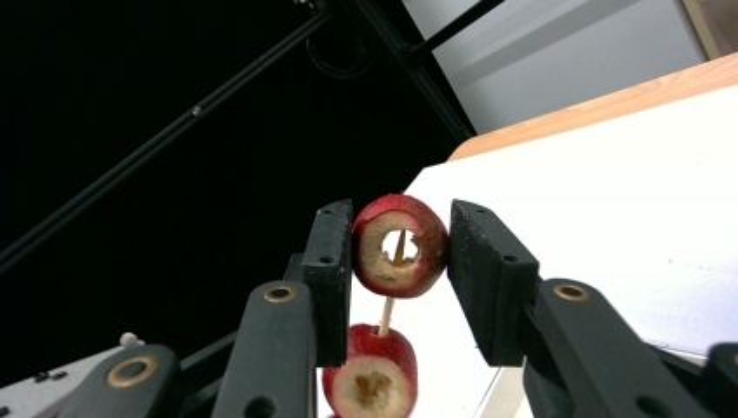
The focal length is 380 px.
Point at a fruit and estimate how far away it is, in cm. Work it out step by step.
Position in the image: (402, 279)
Edges: (400, 194), (400, 296)
Apparent span = 296 - 194 = 102 px
Physical span ≈ 2.5 cm
Depth = focal length × physical span / apparent span = 380 × 2.5 / 102 = 9.3 cm
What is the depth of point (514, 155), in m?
0.438
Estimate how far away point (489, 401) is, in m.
0.200
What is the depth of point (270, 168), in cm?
129.8
